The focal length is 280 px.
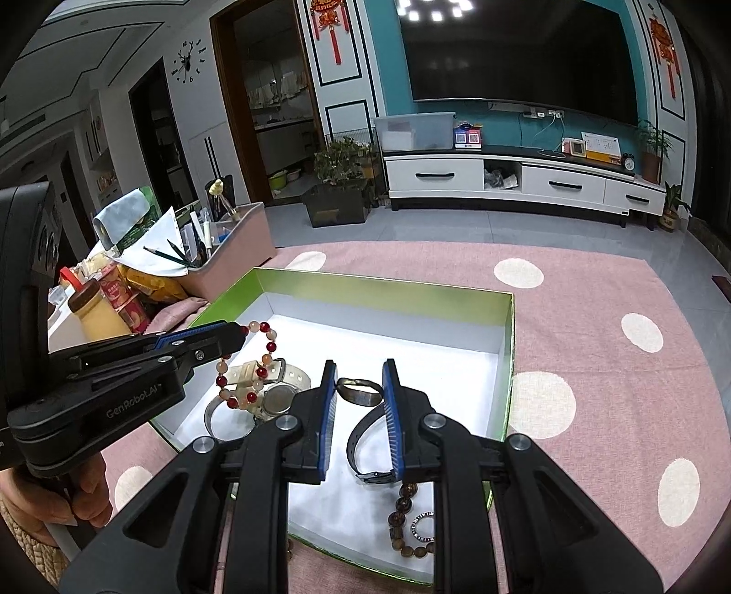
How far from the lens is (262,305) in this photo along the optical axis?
1.075 ft

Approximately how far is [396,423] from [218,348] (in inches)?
4.45

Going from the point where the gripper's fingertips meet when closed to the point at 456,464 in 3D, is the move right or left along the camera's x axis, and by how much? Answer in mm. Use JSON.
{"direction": "right", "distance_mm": 22}

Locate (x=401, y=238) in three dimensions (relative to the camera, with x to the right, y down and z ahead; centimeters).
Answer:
(21.1, -30.8, 146.7)

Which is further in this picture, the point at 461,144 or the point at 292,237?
the point at 292,237

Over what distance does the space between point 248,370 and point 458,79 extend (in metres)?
1.934

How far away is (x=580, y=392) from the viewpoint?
7.21 inches

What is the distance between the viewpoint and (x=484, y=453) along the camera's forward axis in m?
0.066

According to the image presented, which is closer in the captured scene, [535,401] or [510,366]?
[510,366]

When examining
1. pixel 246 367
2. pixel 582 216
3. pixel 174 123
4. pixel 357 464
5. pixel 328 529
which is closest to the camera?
pixel 328 529

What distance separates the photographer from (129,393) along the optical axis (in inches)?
2.74

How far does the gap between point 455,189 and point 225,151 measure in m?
2.104

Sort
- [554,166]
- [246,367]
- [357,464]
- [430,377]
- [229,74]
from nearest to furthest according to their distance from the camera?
1. [357,464]
2. [246,367]
3. [430,377]
4. [554,166]
5. [229,74]

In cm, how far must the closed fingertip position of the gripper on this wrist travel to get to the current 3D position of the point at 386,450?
10.0

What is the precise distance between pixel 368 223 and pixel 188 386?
1.576 m

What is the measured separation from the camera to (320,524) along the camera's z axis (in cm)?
14.6

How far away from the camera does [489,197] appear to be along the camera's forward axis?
1.503 m

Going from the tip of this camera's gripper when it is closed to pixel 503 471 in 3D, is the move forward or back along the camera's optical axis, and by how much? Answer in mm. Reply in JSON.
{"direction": "back", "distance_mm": 69}

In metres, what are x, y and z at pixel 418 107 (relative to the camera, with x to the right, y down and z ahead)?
(0.384, -1.275, 1.555)

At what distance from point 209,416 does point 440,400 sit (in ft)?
0.716

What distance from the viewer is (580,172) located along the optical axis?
116.9 centimetres

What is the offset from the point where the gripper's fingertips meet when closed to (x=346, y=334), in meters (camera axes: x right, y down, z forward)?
(-0.018, 0.003, 0.170)

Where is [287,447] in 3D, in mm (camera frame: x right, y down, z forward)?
(-21, 42, 69)

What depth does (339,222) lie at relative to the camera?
174.4cm

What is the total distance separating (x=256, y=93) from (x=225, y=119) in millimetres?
1777

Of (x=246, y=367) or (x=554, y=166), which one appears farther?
(x=554, y=166)

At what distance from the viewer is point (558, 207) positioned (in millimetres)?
1377
